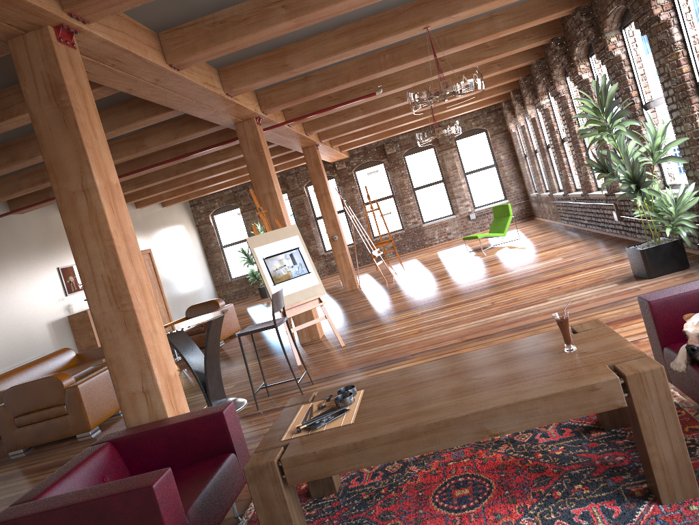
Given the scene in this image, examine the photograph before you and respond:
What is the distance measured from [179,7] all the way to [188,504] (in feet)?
11.8

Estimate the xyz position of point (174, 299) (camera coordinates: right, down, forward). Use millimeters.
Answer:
(-4373, 1610, 15102)

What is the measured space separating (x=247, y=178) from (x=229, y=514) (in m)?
12.6

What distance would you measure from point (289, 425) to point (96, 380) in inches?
185

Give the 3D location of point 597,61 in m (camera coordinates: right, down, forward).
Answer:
(3.48, -2.43, 8.48)

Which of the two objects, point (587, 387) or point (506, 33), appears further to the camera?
point (506, 33)

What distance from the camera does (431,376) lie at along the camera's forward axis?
3.07m

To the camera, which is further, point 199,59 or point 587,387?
point 199,59

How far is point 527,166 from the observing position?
16.0 m

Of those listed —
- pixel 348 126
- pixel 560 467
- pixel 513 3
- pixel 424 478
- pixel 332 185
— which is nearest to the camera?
pixel 560 467

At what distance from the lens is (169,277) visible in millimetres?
15197

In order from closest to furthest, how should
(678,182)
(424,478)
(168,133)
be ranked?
(424,478), (678,182), (168,133)

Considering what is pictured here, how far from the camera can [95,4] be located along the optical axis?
368cm

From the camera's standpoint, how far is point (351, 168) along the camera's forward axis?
674 inches

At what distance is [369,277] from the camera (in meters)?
13.9

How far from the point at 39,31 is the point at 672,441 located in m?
3.95

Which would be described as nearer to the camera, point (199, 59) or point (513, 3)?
point (199, 59)

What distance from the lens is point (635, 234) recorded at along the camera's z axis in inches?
332

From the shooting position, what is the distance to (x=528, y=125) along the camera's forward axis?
1448cm

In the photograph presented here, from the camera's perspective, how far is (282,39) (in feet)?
20.4

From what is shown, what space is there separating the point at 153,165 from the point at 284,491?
7.38 m

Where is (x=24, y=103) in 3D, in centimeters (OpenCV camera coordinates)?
(-284, -114, 528)

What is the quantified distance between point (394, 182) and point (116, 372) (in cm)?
1377
